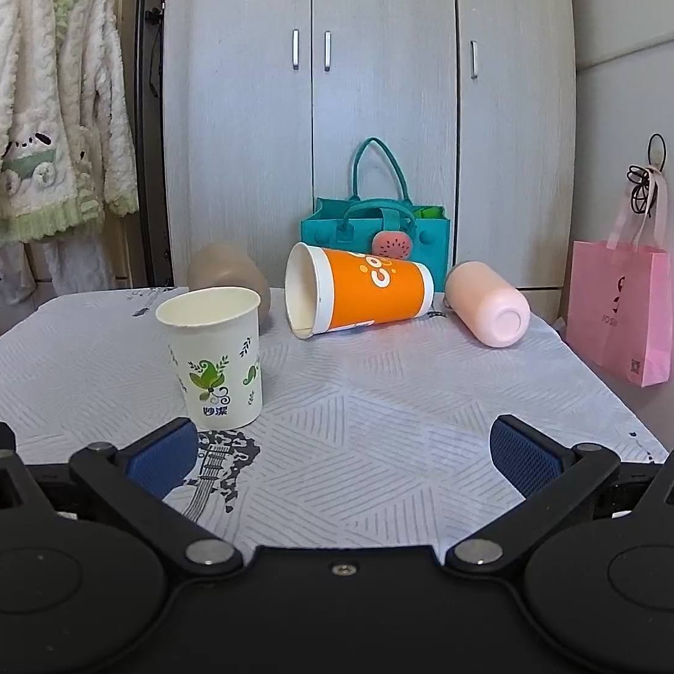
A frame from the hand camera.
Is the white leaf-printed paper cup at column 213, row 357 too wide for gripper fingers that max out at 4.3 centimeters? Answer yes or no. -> Yes.
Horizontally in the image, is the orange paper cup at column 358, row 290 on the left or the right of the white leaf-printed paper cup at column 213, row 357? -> Right.
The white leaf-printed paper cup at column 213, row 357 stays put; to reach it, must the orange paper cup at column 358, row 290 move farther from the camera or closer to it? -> Closer.
